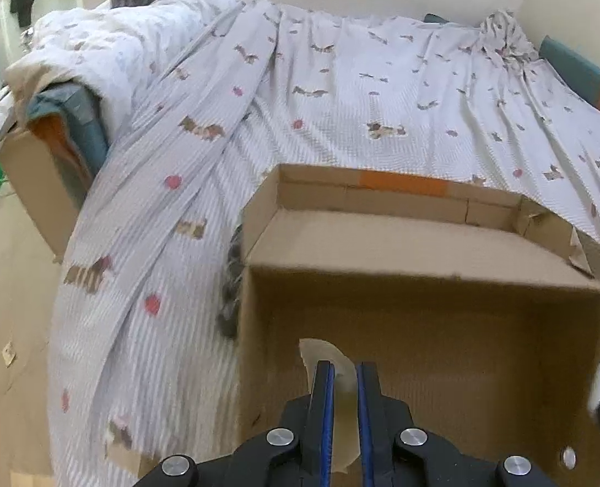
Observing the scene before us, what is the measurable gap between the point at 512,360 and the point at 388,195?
0.711ft

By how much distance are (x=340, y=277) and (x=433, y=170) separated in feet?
1.284

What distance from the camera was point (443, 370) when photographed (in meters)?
0.265

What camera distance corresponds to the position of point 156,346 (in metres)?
0.310

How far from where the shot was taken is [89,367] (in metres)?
0.288

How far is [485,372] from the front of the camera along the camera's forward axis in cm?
26.3

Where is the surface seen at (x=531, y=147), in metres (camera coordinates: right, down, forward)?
(0.488, -0.226, 0.590)

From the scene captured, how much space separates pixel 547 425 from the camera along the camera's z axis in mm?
228

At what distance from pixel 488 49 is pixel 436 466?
1538 millimetres

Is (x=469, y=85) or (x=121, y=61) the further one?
(x=469, y=85)

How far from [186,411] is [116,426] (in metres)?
0.074

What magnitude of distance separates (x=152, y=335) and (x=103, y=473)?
0.151m

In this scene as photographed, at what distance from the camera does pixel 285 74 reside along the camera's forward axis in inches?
28.59

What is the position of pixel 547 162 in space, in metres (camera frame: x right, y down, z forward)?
(0.508, -0.188, 0.561)

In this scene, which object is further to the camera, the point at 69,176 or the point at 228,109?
the point at 228,109

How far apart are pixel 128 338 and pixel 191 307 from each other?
7.7 centimetres

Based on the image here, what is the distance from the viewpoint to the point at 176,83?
0.554 metres

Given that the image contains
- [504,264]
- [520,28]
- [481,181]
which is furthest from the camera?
[520,28]

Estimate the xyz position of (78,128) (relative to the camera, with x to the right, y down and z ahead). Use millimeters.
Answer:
(-303, -162, 370)

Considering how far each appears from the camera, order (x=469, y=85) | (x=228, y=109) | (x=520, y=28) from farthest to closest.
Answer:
1. (x=520, y=28)
2. (x=469, y=85)
3. (x=228, y=109)

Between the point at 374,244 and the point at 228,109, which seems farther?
the point at 228,109

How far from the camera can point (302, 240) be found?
0.241 m

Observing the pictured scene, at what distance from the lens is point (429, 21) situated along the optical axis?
1283 mm
